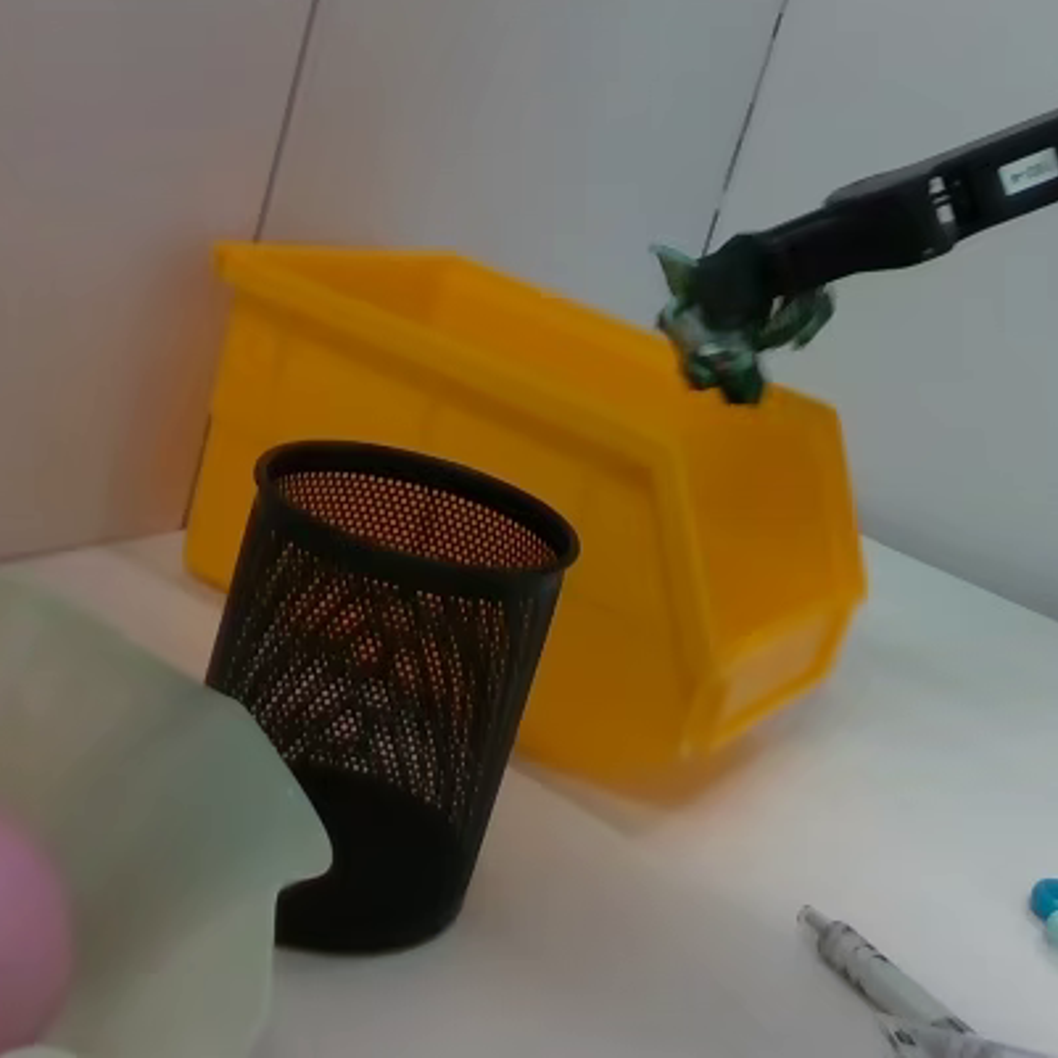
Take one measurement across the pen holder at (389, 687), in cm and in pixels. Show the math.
Actual size ≈ 12.8 cm
Edges: (307, 950), (430, 458)
Apparent size = √((430 − 307)² + (950 − 458)²) = 507 px
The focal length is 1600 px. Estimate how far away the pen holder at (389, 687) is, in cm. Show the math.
Depth = focal length × actual size ÷ apparent size = 1600 × 12.8 ÷ 507 = 40.4 cm
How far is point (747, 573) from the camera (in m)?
0.599
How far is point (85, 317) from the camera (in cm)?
51.9
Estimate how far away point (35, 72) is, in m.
0.470
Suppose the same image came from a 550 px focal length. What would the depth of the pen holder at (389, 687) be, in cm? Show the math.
Depth = focal length × actual size ÷ apparent size = 550 × 12.8 ÷ 507 = 13.9 cm
